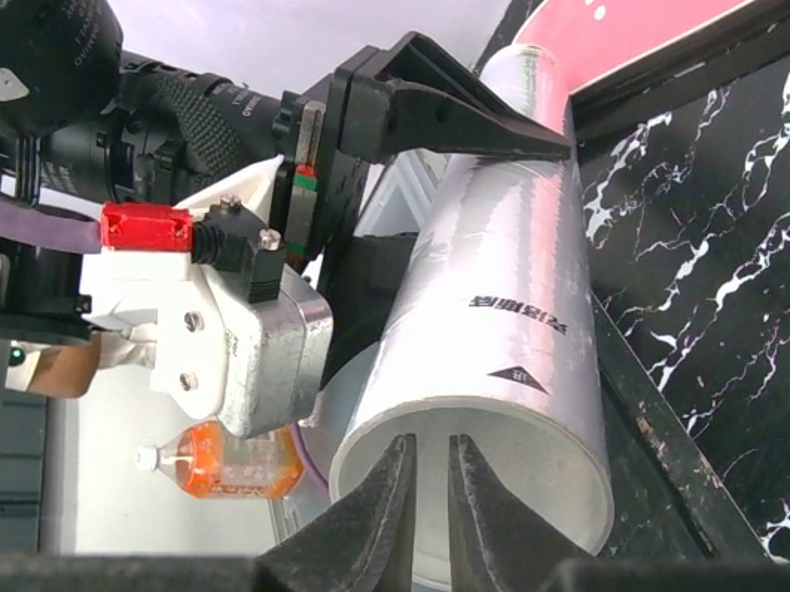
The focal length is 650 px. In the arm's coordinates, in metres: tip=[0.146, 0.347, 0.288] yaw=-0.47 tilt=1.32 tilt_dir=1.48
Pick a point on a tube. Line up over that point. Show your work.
Tube: at (482, 368)
Spot straight below the gripper: (524, 458)
Gap right in the image ≈ 0.015 m, after correcting for the viewing angle (in raw pixels, the point is left of the landing spot)
Gap up in the image ≈ 0.017 m
Image right, in the arm's axes = (cos(yaw), sin(yaw)) = (cos(-0.47), sin(-0.47)) = (0.892, -0.453)
Image up, in the arm's axes = (-sin(yaw), cos(yaw)) = (0.453, 0.892)
Move = gap right × image right + gap up × image up = 0.015 × (0.892, -0.453) + 0.017 × (0.453, 0.892) = (0.021, 0.008) m
Goal = tip + move = (0.146, 0.347) + (0.021, 0.008) = (0.167, 0.355) m
Length of the move = √(0.021² + 0.008²) = 0.022 m
Already lined up (within 0.02 m)? 0.022 ≥ 0.02, so no
